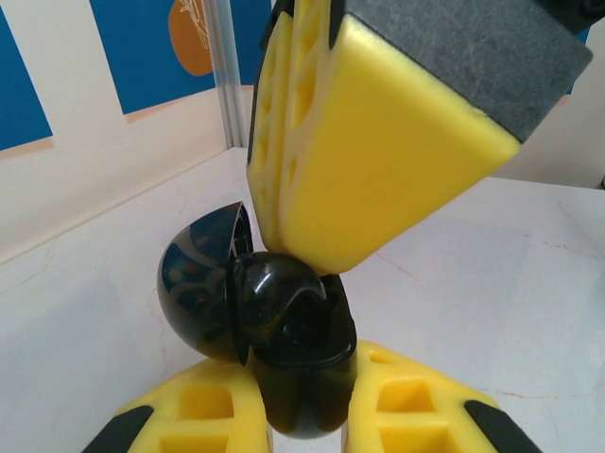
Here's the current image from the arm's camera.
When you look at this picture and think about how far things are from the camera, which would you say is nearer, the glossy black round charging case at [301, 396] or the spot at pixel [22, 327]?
I'd say the glossy black round charging case at [301, 396].
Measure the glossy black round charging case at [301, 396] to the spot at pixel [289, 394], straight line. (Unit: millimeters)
That's roughly 2 millimeters.
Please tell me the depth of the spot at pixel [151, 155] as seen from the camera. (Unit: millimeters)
Estimated at 698 millimeters.
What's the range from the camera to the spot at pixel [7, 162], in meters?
Roughly 0.491 meters.
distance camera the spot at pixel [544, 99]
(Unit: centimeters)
6.4 centimeters.
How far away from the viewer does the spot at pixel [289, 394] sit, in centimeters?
Around 7.0 centimeters.
